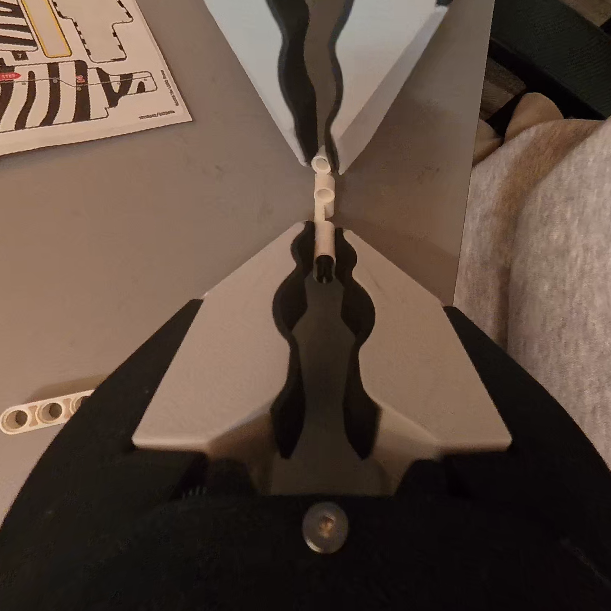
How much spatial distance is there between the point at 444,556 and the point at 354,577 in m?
0.011

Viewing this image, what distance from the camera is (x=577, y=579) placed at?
0.047m

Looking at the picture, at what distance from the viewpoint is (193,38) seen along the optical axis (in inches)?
5.88

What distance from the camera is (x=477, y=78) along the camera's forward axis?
18.9cm

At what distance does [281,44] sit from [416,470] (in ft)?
0.331

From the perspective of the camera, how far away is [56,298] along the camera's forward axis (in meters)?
0.127

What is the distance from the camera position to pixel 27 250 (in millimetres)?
127

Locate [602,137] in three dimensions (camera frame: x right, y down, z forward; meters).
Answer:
(0.134, -0.076, 0.155)

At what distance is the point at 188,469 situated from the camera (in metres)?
0.065

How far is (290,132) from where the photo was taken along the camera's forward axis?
117 mm

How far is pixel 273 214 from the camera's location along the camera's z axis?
15.0 cm

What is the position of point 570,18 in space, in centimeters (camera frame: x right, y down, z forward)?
(24.7, -26.8, 31.0)

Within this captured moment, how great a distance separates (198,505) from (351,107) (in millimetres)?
97

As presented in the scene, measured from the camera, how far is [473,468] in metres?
0.062

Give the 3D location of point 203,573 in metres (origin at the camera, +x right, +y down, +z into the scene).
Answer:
(-0.012, 0.031, 0.051)
